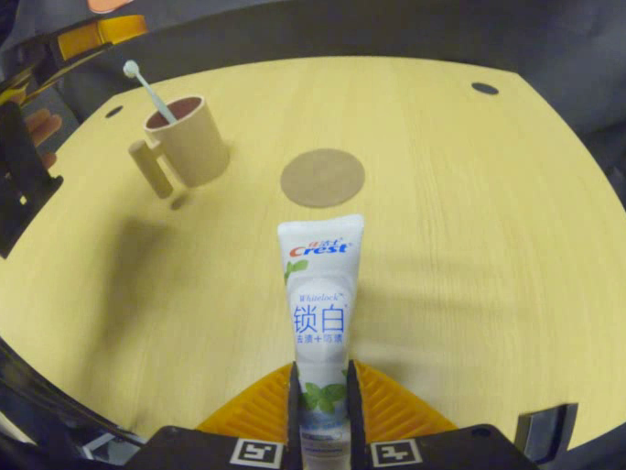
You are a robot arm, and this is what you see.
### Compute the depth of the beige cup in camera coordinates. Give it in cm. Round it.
26 centimeters.

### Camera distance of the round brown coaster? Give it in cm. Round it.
29 centimeters.

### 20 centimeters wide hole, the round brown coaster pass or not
Yes.

